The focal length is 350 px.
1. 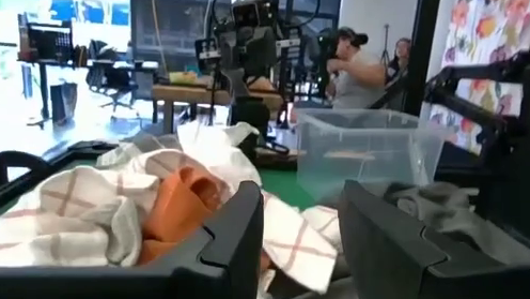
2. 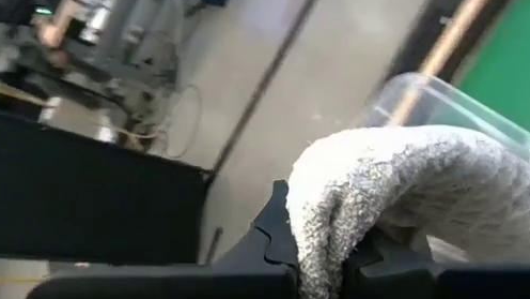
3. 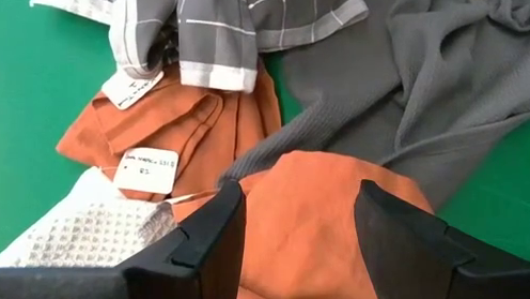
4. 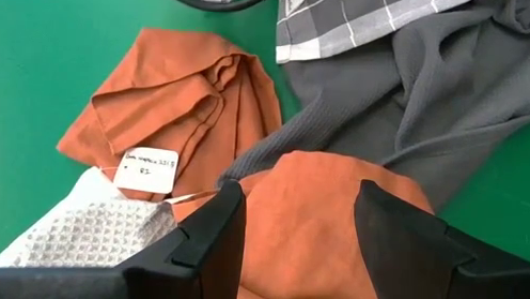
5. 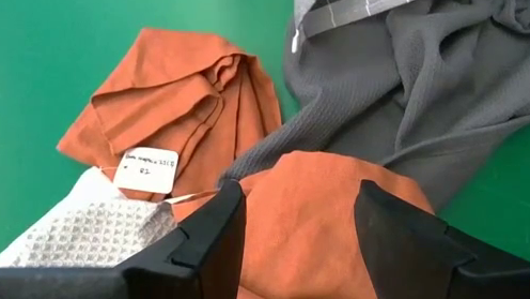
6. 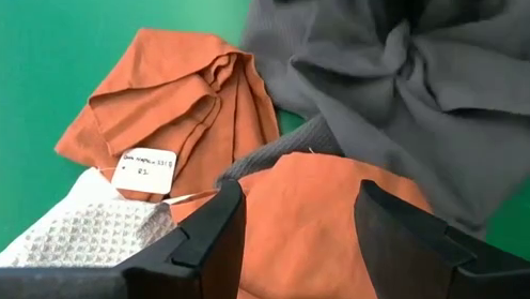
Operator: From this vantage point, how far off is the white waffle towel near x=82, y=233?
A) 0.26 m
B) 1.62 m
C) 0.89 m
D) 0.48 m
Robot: A
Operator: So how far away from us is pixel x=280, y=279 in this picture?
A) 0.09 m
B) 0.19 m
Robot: B
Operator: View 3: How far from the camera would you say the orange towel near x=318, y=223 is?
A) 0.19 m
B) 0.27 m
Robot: A
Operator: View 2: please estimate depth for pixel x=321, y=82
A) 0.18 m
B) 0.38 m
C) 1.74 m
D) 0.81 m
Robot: C
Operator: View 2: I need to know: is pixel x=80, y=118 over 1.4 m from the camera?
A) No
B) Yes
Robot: B
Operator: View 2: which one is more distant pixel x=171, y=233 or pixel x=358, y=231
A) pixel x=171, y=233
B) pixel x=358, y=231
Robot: A
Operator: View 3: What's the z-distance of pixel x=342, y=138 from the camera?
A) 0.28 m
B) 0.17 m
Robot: A
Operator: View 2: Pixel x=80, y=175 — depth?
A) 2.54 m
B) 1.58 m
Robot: B
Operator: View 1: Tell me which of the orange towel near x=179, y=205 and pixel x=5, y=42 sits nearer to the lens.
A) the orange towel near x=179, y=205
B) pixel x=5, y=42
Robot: A
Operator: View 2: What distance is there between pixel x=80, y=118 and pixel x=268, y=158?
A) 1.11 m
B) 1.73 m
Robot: B
